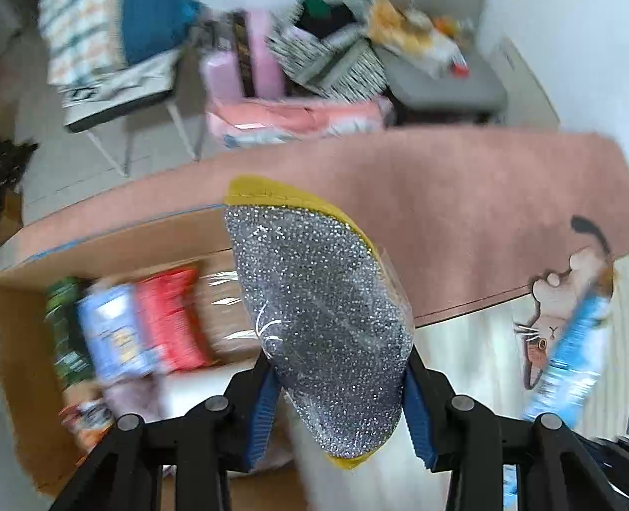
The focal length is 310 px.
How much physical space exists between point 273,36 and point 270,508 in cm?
95.4

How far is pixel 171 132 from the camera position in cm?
115.5

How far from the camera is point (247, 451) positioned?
62 millimetres

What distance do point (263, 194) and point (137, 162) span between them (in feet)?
4.378

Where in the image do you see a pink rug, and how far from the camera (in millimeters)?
[484,213], 344 millimeters

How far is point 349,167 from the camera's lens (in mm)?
350

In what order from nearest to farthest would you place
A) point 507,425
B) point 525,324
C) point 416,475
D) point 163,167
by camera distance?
1. point 507,425
2. point 416,475
3. point 525,324
4. point 163,167

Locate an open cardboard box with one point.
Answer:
(19, 348)

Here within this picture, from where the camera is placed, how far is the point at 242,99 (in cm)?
80.4

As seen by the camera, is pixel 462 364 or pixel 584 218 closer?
pixel 462 364

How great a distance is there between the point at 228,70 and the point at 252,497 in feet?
2.916

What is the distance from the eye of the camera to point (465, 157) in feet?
1.178

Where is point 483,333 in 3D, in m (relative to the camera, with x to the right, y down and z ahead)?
(0.198, 0.091, 0.314)

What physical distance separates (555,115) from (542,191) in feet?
1.660

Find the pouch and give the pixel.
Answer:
(570, 358)

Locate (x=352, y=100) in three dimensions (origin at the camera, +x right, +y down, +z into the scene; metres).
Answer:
(0.103, -0.451, 0.809)

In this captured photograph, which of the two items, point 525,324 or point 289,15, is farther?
point 289,15

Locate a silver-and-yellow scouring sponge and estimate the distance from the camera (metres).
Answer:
(319,319), 0.083 metres

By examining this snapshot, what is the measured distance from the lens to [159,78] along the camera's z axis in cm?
71.3

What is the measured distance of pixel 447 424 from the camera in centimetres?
6.8

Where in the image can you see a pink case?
(253, 54)

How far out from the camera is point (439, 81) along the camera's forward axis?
737 millimetres
